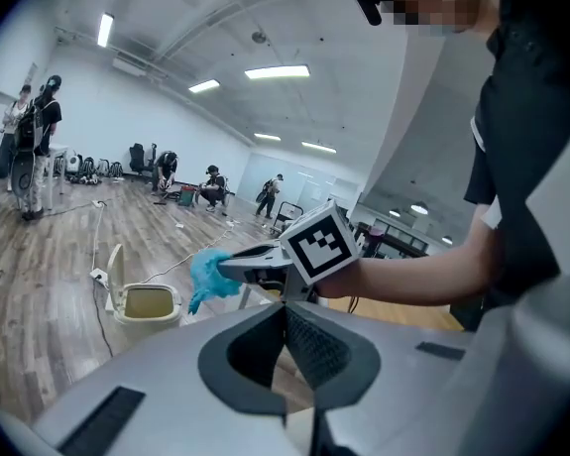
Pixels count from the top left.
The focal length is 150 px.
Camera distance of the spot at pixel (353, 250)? Estimated at 15.8 centimeters.
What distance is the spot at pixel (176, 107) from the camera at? The camera is 350.0 centimeters from the spot at pixel (176, 107).
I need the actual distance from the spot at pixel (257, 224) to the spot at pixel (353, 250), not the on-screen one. Looks like 393.3 centimeters.
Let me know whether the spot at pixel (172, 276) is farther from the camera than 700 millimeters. yes
